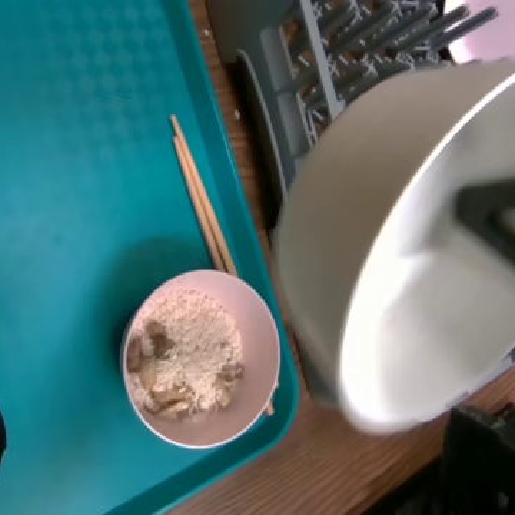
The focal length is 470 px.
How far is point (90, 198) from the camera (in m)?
0.337
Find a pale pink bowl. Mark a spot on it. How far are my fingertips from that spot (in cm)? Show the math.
Where the fingertips would meet: at (220, 423), depth ≈ 9.5 cm
Pale pink bowl: at (209, 434), depth ≈ 32.5 cm
Forward = object depth − fingertip depth = 32.5 − 9.5 = 23.0 cm
Right of the fingertips ≈ -1.0 cm
Down from the fingertips ≈ 8.9 cm
Straight-line distance = √(forward² + right² + down²) = √(23.0² + (-1.0)² + 8.9²) = 24.7 cm
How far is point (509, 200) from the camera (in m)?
0.166
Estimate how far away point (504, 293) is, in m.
0.171
